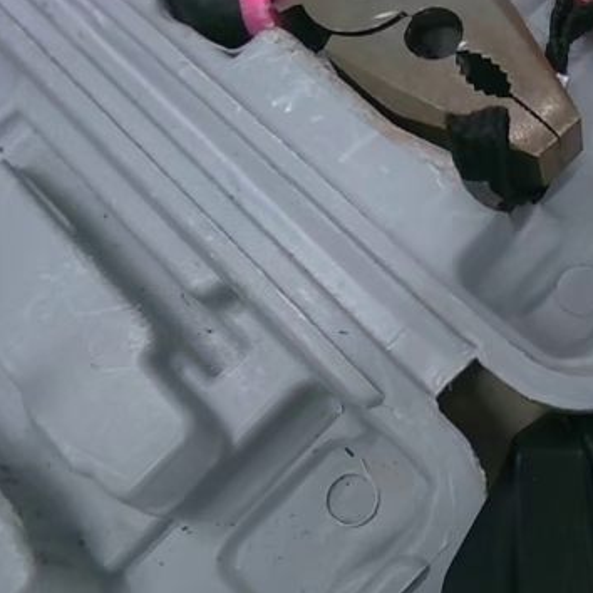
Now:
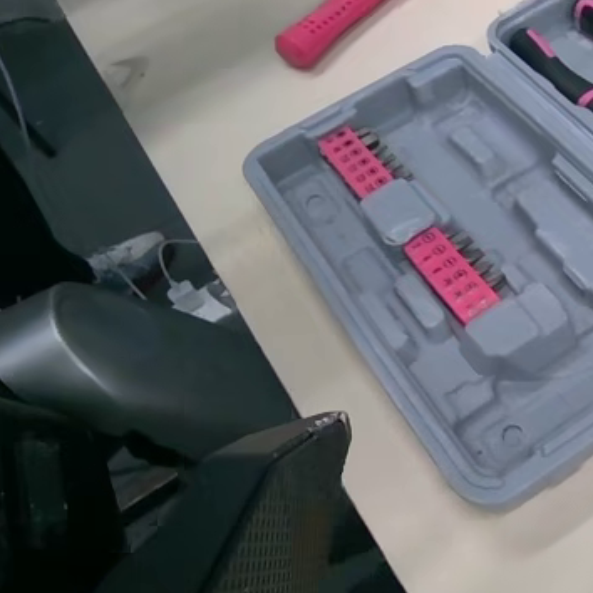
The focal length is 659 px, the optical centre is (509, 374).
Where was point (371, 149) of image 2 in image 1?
out of view
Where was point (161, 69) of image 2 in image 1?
out of view
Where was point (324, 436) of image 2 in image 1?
on the gripper
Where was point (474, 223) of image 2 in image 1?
out of view
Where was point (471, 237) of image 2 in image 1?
out of view
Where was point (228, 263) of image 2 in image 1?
out of view
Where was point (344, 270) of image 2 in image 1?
out of view
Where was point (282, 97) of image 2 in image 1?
out of view
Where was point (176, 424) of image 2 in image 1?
out of view
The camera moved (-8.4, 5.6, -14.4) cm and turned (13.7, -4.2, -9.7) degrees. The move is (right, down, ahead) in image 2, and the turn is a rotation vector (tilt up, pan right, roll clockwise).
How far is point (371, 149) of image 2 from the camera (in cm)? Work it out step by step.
In image 1: out of view, so can't triangulate
Depth by eye ≈ 30.2 cm
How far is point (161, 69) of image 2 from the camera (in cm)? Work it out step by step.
In image 1: out of view, so can't triangulate
Depth by eye ≈ 38.9 cm
